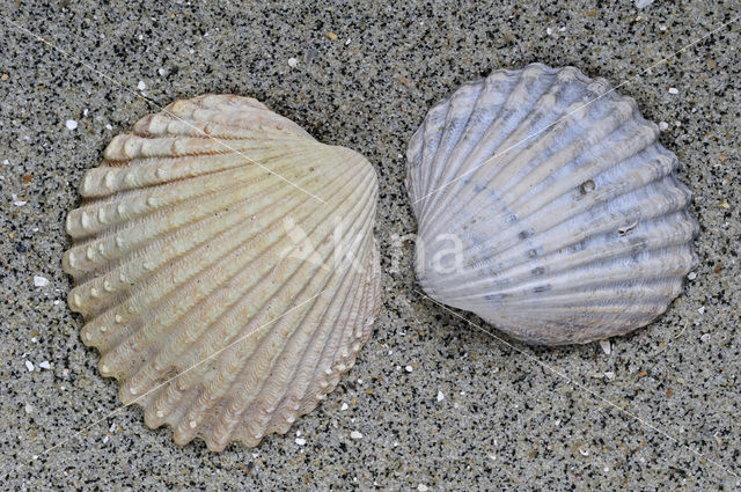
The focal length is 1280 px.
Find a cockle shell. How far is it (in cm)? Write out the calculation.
Pixel: (224, 269)
Endpoints: (220, 95), (227, 442)
Size in pixels = √((227 - 220)² + (442 - 95)²) = 347 px
Real size ≈ 5.6 cm
Depth = focal length × real size / size in pixels = 1280 × 5.6 / 347 = 20.7 cm
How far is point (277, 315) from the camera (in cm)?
20.4
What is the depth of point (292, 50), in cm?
21.6
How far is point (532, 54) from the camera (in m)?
0.22
